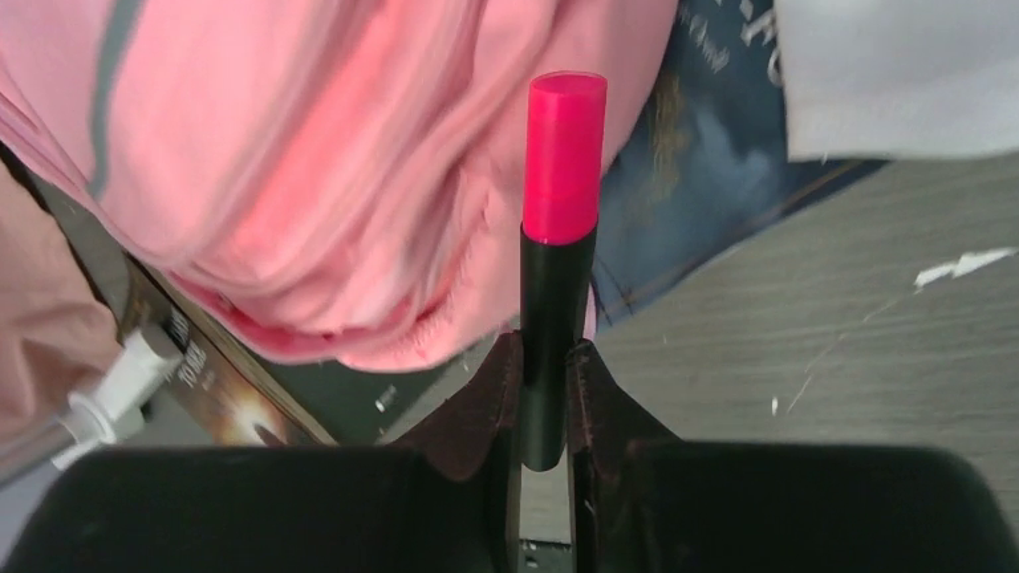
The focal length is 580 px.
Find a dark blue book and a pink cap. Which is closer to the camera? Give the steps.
Dark blue book: pixel (690, 177), depth ≈ 19.2 cm
Pink cap: pixel (564, 150), depth ≈ 9.8 cm
Compare the depths: 9.8 < 19.2
Closer to the camera: pink cap
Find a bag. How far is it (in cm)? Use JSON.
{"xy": [305, 150], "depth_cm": 17.5}
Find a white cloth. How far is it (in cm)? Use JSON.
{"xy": [942, 44], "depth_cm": 14.0}
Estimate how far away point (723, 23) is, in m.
0.17
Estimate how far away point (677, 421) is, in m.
0.27
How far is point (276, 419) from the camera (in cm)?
39.5
